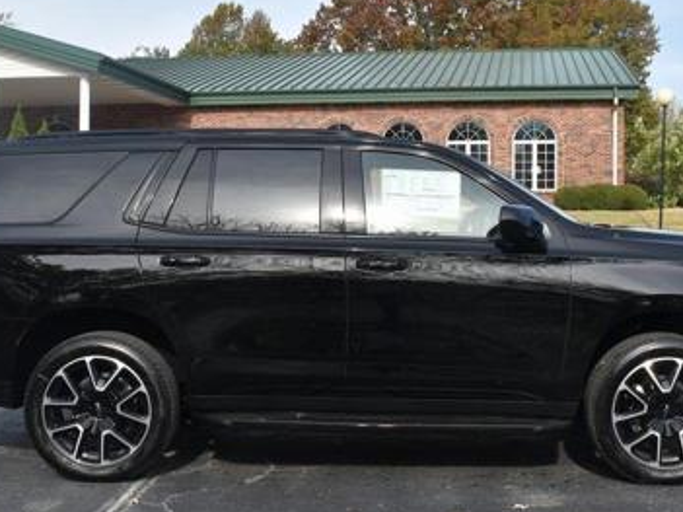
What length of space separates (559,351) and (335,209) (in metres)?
1.40

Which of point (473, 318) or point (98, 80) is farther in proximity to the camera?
point (98, 80)

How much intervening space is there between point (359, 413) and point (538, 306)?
1.10 m

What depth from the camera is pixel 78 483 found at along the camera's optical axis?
5.09 m

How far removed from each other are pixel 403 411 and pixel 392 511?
56cm

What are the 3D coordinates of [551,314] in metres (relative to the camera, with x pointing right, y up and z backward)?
(1.10, -0.30, -4.80)

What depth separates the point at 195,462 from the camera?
545cm

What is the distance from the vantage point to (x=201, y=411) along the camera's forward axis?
5.07 m

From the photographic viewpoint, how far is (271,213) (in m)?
5.03

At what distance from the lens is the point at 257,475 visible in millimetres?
5154

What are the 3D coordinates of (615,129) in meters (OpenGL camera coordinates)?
(8.35, 3.85, -27.81)

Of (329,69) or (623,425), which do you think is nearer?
(623,425)

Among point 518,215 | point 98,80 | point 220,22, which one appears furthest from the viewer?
point 220,22

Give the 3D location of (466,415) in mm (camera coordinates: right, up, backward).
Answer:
(659, -842, -4894)

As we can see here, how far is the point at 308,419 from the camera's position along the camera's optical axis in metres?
4.98

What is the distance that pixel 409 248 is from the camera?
4.85 meters

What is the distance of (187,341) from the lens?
4970 millimetres

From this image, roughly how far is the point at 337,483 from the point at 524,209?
5.78 ft

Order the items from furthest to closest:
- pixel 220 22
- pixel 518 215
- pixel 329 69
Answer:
pixel 220 22 → pixel 329 69 → pixel 518 215

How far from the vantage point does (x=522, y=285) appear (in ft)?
15.7

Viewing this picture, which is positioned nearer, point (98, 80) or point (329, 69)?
point (98, 80)

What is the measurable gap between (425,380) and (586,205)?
22.6m

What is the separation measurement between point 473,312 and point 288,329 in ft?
3.19
